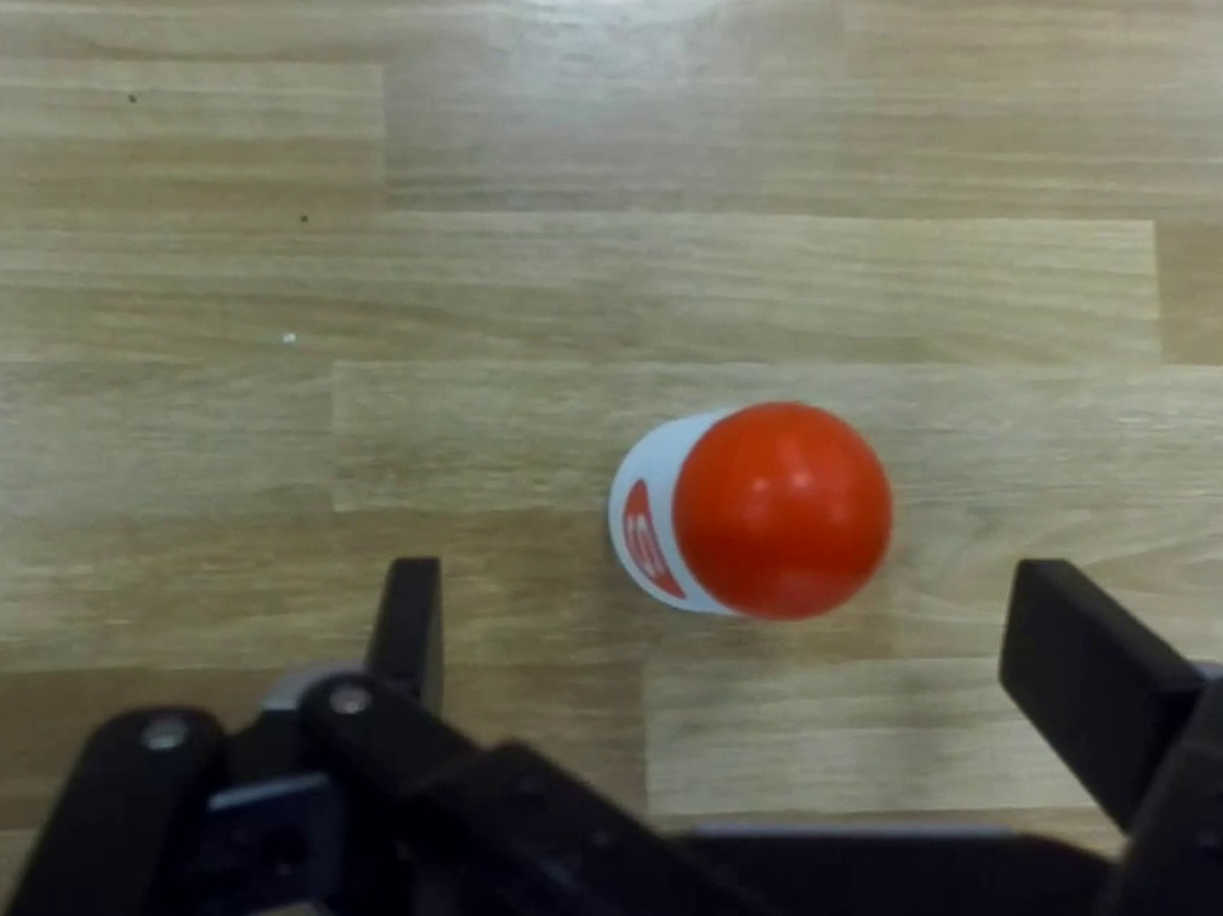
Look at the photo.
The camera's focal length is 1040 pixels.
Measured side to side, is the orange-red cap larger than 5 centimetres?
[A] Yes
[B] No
B
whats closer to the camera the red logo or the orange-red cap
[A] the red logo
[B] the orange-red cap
B
